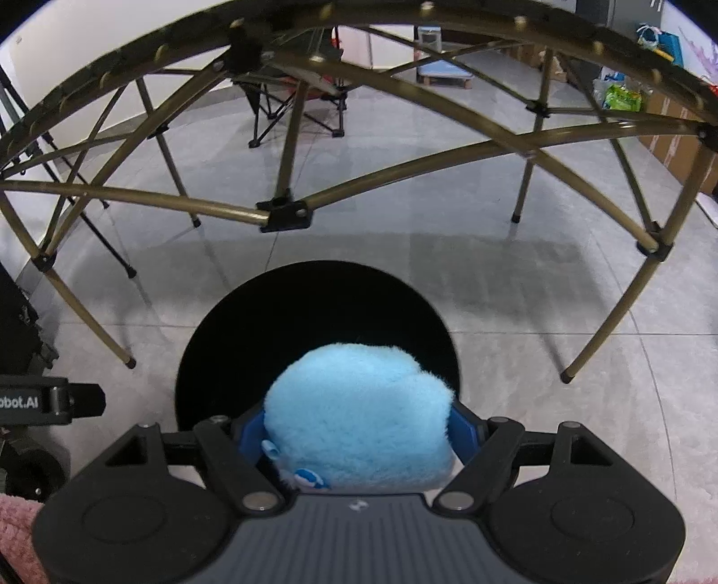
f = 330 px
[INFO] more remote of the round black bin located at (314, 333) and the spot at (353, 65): round black bin located at (314, 333)
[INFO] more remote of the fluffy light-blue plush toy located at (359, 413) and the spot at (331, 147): spot at (331, 147)
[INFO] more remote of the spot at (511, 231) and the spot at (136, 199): spot at (511, 231)
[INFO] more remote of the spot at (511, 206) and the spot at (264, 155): spot at (264, 155)
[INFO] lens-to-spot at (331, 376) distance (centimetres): 12
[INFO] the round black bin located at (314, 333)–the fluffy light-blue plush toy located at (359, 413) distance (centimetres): 26
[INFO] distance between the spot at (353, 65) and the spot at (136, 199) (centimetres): 23
